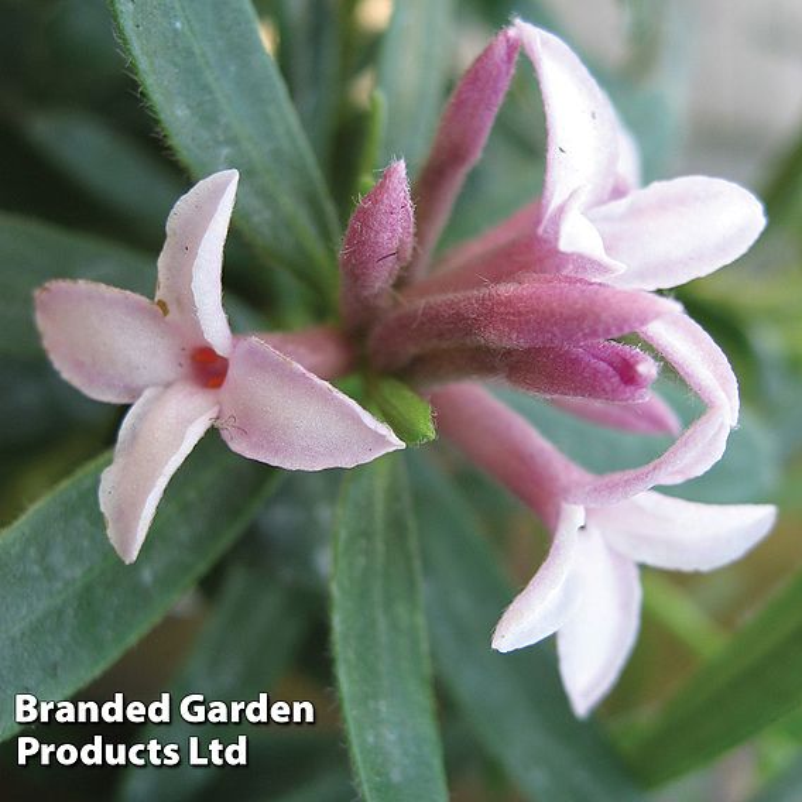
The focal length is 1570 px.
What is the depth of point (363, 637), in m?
0.073
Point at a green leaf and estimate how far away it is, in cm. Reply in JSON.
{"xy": [496, 678], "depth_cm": 8.8}
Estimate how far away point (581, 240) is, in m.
0.061
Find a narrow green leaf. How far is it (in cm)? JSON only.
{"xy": [383, 641], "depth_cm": 7.4}
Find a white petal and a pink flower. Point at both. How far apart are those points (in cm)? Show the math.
White petal: at (572, 123), depth: about 6.5 cm
Pink flower: at (194, 372), depth: about 6.5 cm
Difference in the image plane: about 1.9 cm
Depth difference = 6.5 - 6.5 = 0.0 cm
Distance = sqrt(difference in the image plane^2 + depth difference^2) = sqrt(1.9^2 + 0.0^2) = 1.9 cm
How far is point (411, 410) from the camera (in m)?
0.066
